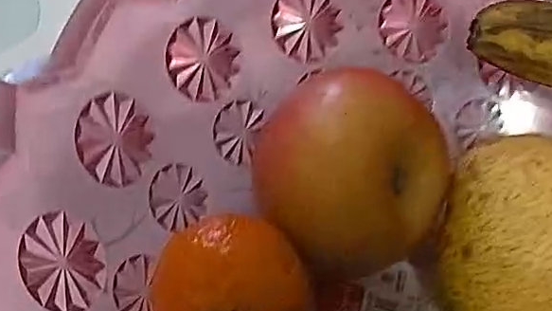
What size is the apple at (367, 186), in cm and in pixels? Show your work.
Physical size ≈ 6.2 cm
Opposite edges: (288, 96), (420, 247)
Size in pixels = √((420 − 288)² + (247 − 96)²) = 201 px
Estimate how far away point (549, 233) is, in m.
0.145
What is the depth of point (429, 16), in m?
0.203
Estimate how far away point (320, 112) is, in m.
0.160
